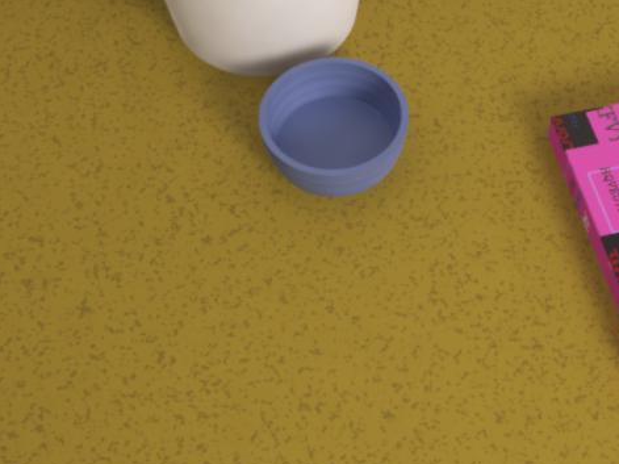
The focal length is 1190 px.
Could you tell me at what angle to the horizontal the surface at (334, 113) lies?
roughly 0 degrees
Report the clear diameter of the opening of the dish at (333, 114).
roughly 2.0 inches
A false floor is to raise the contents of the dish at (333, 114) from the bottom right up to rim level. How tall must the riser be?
roughly 0.7 inches
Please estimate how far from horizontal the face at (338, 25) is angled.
roughly 83 degrees
